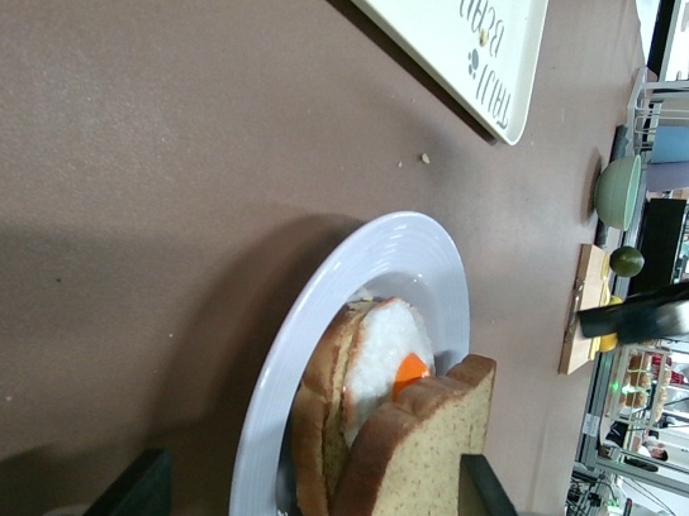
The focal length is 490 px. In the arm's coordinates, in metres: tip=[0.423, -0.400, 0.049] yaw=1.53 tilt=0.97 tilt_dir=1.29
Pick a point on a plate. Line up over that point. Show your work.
Plate: pixel (402, 254)
Spot straight below the gripper: (254, 452)
Error right in the picture ≈ 0.110 m
Error up in the picture ≈ 0.055 m
Picture right, in the arm's axes = (cos(yaw), sin(yaw)) = (cos(1.53), sin(1.53)) = (0.041, 0.999)
Picture up, in the arm's axes = (-sin(yaw), cos(yaw)) = (-0.999, 0.041)
Move = error right × picture right + error up × picture up = 0.110 × (0.041, 0.999) + 0.055 × (-0.999, 0.041) = (-0.050, 0.112) m
Target = tip + move = (0.423, -0.400) + (-0.050, 0.112) = (0.373, -0.288) m
Distance to move = √((-0.050)² + 0.112²) = 0.123 m
Lined up before the move (within 0.02 m)? 0.123 ≥ 0.02, so no
